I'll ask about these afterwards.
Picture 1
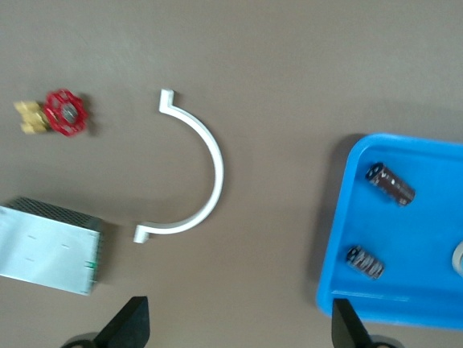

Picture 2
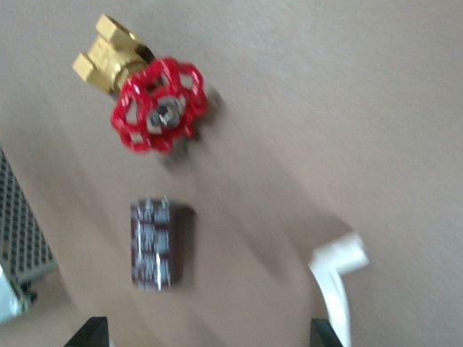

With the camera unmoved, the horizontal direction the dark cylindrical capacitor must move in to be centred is right.
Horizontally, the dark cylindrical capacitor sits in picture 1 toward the right.
